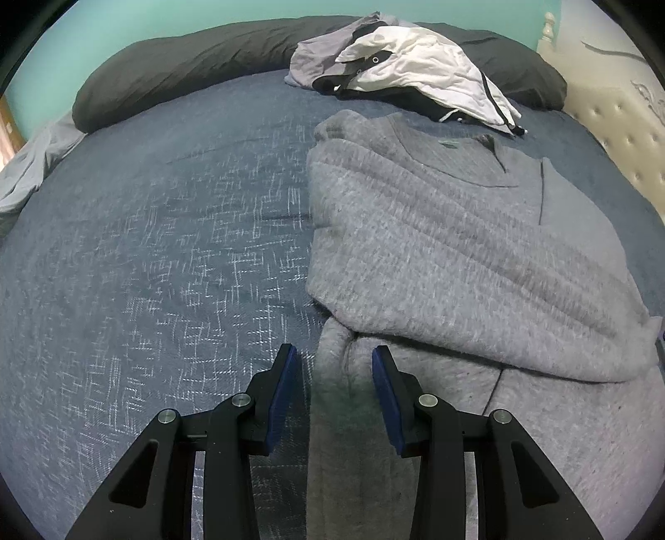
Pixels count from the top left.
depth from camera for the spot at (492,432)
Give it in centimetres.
The spot at (492,432) has a depth from the camera of 5.9 cm.
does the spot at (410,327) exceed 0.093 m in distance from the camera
yes
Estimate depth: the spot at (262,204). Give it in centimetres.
In camera coordinates, the spot at (262,204) has a depth of 20.6 cm.
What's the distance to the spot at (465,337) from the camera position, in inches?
The spot at (465,337) is at a depth of 5.0 in.
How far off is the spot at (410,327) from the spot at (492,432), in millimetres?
Between the spot at (492,432) and the spot at (410,327), the distance is 76 mm.
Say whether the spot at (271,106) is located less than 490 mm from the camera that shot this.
yes
